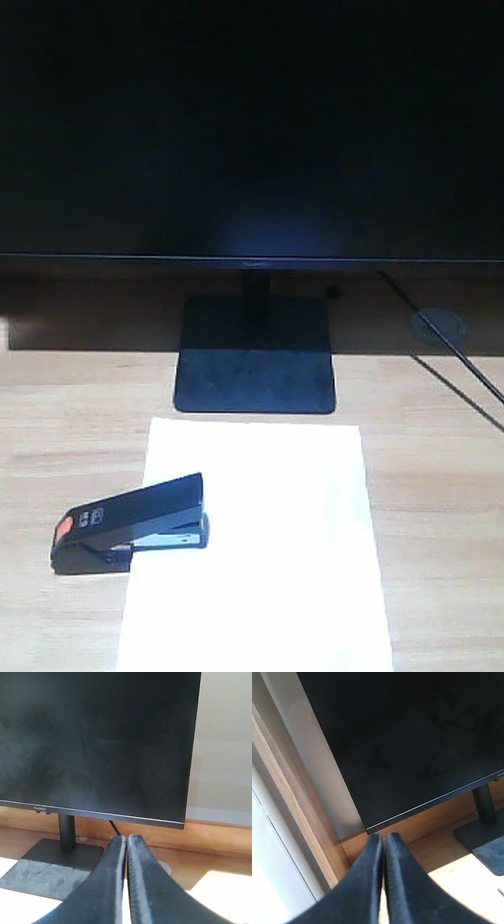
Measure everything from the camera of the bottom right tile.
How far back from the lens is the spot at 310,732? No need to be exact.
I'd say 57cm.
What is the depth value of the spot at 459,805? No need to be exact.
Roughly 65cm from the viewpoint.
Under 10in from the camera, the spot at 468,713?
no
